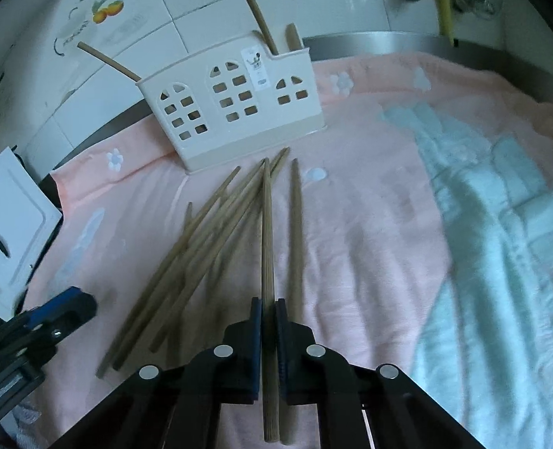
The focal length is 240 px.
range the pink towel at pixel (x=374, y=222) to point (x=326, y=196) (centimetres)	5
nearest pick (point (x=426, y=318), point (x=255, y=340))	point (x=255, y=340)
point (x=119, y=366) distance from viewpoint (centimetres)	13
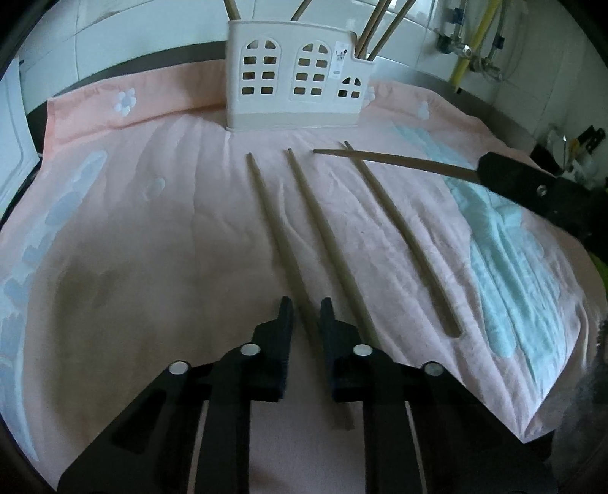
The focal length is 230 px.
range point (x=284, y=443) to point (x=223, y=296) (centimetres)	9
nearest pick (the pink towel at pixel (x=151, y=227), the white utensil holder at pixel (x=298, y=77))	pink towel
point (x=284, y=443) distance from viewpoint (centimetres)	8
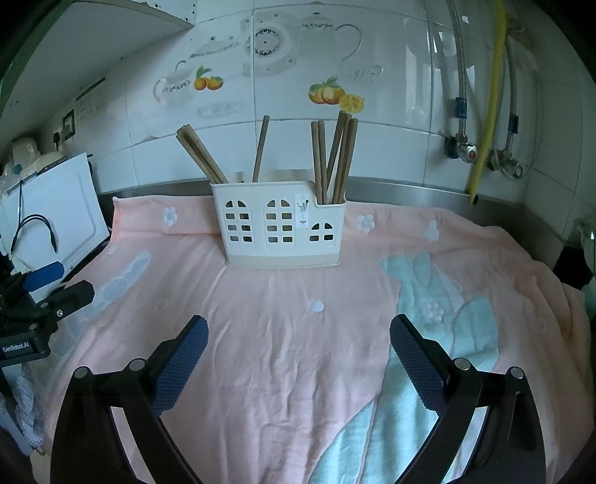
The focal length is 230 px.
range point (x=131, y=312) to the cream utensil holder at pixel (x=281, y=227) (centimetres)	27
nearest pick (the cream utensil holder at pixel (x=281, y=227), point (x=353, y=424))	point (x=353, y=424)
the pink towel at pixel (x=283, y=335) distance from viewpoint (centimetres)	26
